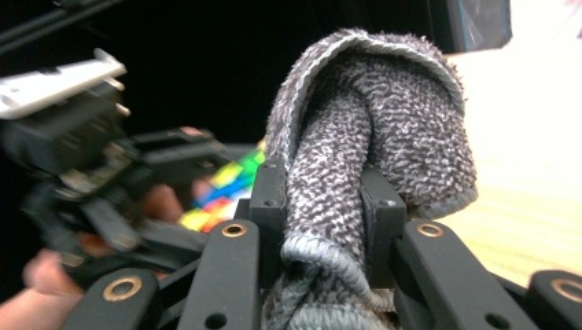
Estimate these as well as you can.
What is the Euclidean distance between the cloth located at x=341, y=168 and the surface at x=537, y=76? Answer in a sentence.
It comes to 40.4 cm.
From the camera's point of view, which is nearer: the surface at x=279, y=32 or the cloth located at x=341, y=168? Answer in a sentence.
The cloth located at x=341, y=168 is closest.
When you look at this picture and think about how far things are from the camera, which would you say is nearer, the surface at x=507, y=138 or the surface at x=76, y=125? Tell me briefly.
The surface at x=76, y=125, by the look of it.
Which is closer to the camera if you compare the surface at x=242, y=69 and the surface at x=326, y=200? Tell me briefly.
the surface at x=326, y=200
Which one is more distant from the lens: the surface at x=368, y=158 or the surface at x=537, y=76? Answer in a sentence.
It's the surface at x=537, y=76.
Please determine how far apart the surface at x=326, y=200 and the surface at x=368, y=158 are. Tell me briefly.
Around 2.6 cm.
